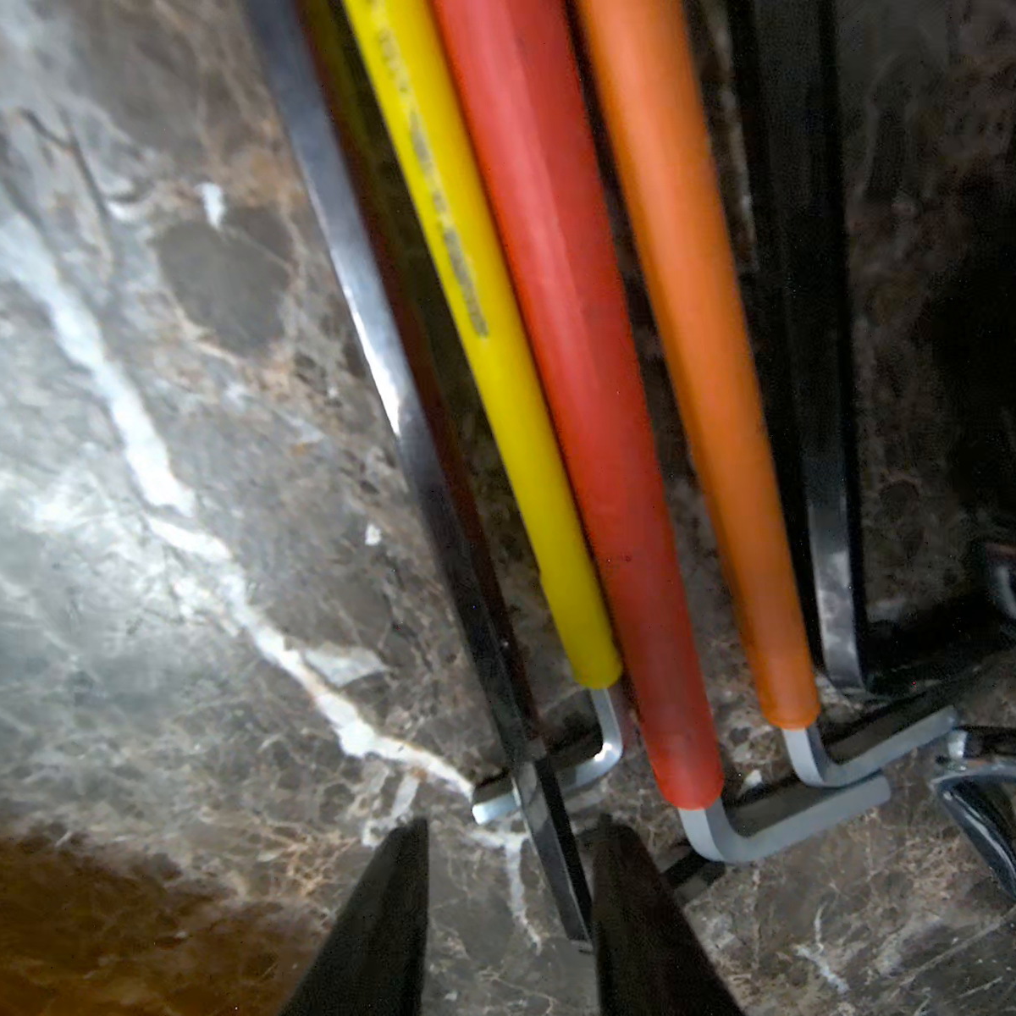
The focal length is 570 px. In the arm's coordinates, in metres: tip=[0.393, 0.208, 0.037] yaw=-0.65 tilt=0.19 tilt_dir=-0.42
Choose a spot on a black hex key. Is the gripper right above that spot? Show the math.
Black hex key: at (799, 263)
Where the gripper would land: (486, 738)
Error right in the image ≈ 0.043 m
Error up in the image ≈ 0.083 m
Image right, in the arm's axes = (cos(yaw), sin(yaw)) = (cos(-0.65), sin(-0.65)) = (0.796, -0.605)
Image up, in the arm's axes = (-sin(yaw), cos(yaw)) = (0.605, 0.796)
Move = error right × image right + error up × image up = 0.043 × (0.796, -0.605) + 0.083 × (0.605, 0.796) = (0.084, 0.040) m
Goal = tip + move = (0.393, 0.208) + (0.084, 0.040) = (0.477, 0.248) m
Length of the move = √(0.084² + 0.040²) = 0.093 m
Lined up (within 0.02 m)? 0.093 ≥ 0.02, so no
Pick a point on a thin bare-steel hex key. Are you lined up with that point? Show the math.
Thin bare-steel hex key: at (401, 412)
Where the gripper would land: (486, 738)
Error right in the image ≈ -0.013 m
Error up in the image ≈ 0.065 m
Image right, in the arm's axes = (cos(yaw), sin(yaw)) = (cos(-0.65), sin(-0.65)) = (0.796, -0.605)
Image up, in the arm's axes = (-sin(yaw), cos(yaw)) = (0.605, 0.796)
Move = error right × image right + error up × image up = -0.013 × (0.796, -0.605) + 0.065 × (0.605, 0.796) = (0.029, 0.060) m
Goal = tip + move = (0.393, 0.208) + (0.029, 0.060) = (0.422, 0.268) m
Length of the move = √(0.029² + 0.060²) = 0.067 m
Lined up (within 0.02 m)? 0.067 ≥ 0.02, so no
